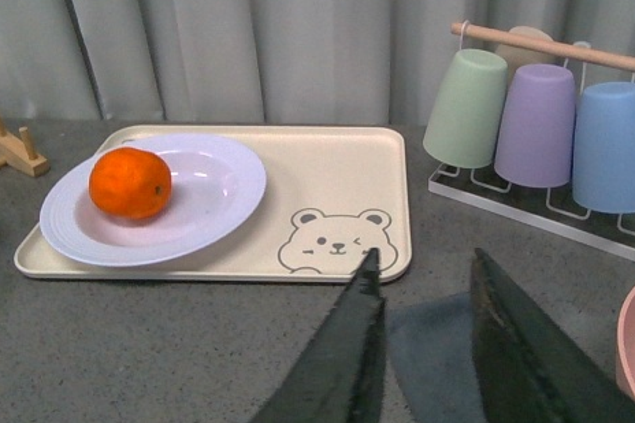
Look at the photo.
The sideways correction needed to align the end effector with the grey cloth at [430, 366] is 3.9 centimeters right.
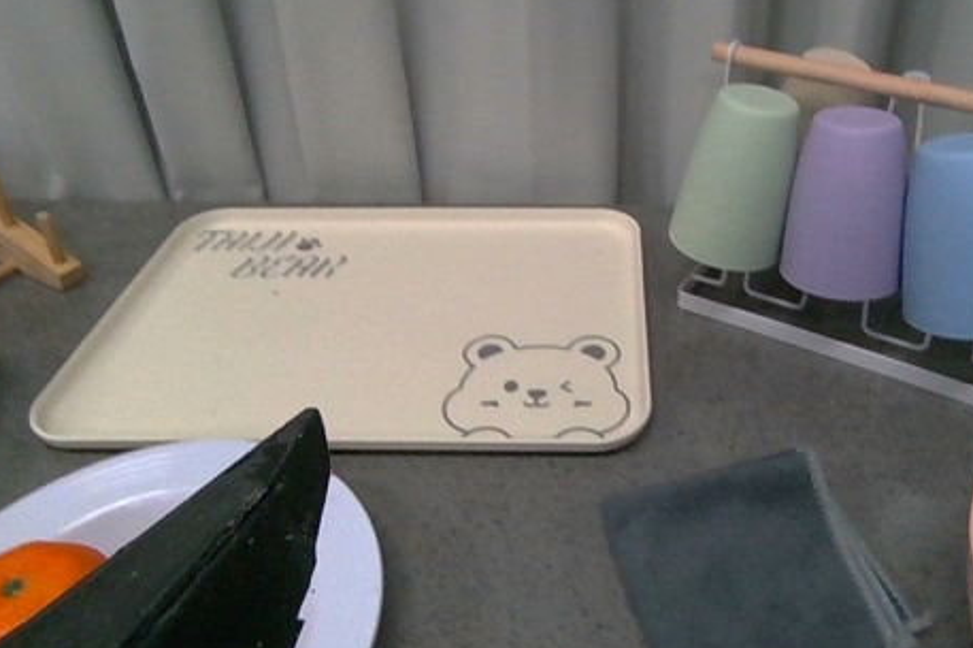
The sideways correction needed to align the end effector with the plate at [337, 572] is 12.8 centimeters left.
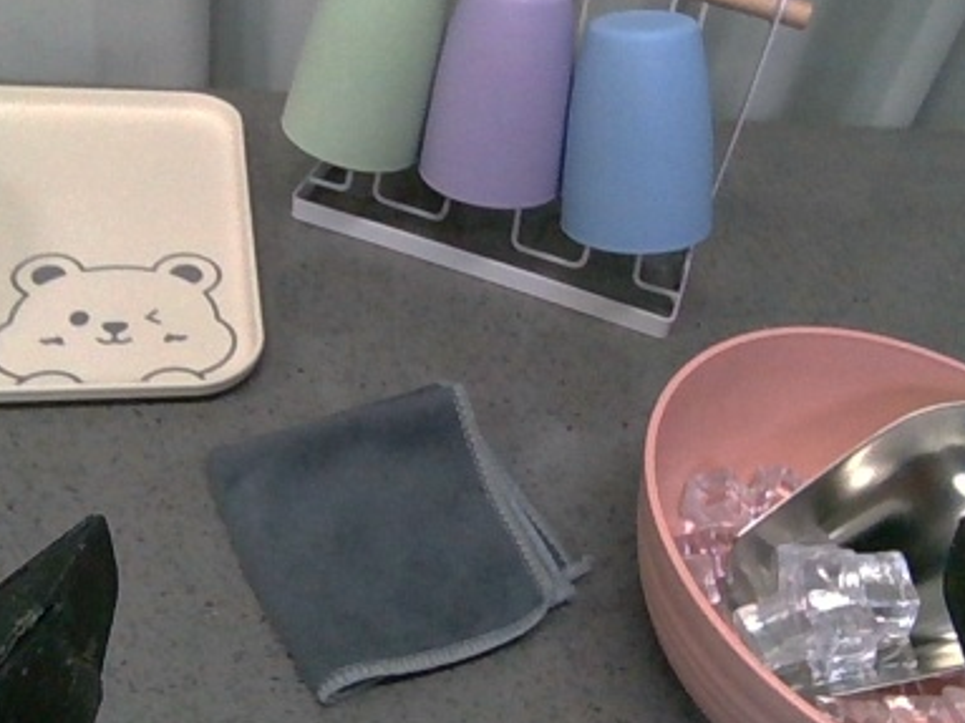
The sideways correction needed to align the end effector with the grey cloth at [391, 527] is 2.4 centimeters left.
